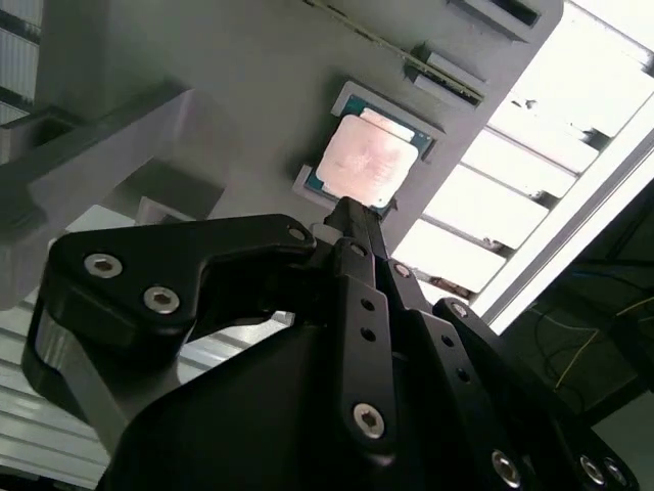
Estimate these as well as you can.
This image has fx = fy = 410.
**What's the camera depth reading for pixel 577,214?**
~23.9 cm

**how far is it pixel 493,94 to pixel 408,323**
~14.9 cm

**Let me know the depth of pixel 493,94.**
~19.9 cm

**How far does pixel 577,214 sit from pixel 405,87?**
~13.2 cm

**Need depth of pixel 309,205 from the camera.**
~23.8 cm

**How far off is pixel 173,153 from whoever took this picture?**
~22.6 cm

